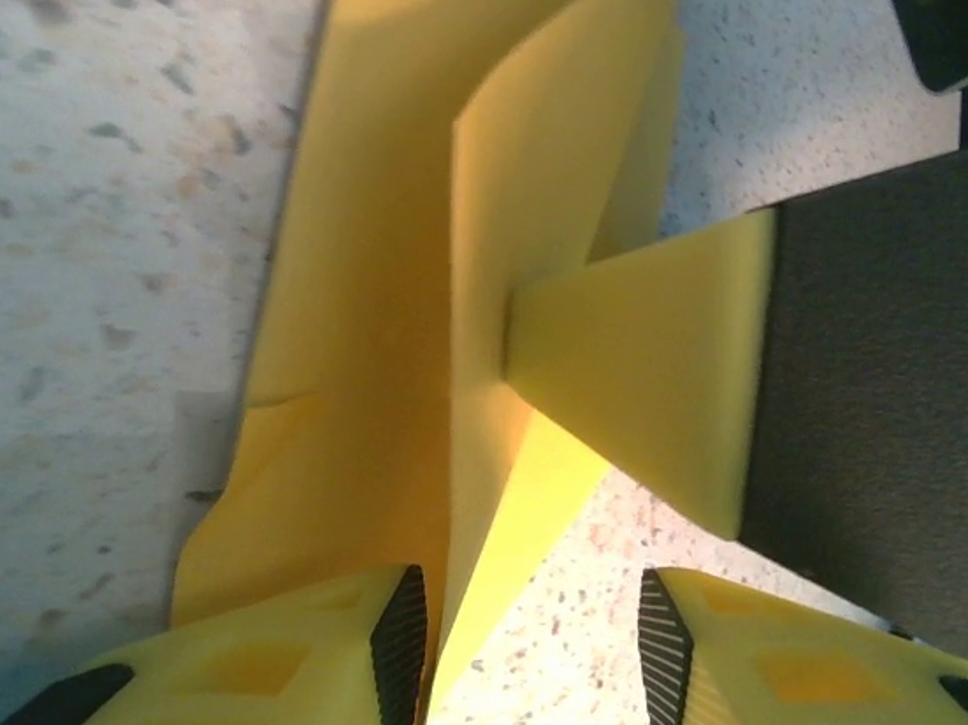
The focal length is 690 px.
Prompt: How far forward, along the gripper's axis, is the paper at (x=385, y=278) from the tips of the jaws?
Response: approx. 0.025 metres

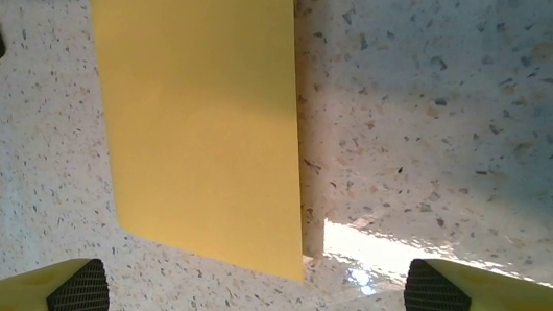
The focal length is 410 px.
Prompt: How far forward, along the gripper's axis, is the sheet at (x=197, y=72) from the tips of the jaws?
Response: approx. 0.082 metres

